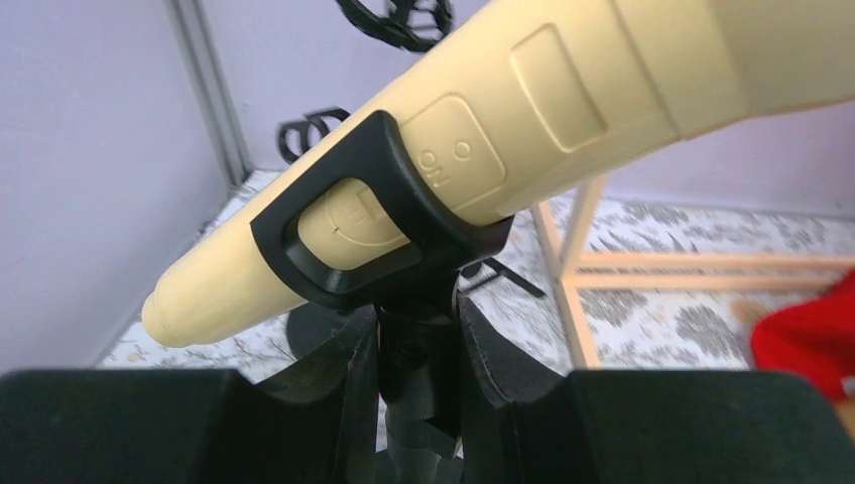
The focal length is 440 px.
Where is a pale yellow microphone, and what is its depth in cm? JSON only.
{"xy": [565, 85], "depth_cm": 6.7}
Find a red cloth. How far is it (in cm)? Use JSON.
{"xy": [803, 338], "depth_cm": 38.0}
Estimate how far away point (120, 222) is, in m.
0.44
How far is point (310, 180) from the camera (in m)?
0.08
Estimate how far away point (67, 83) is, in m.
0.37
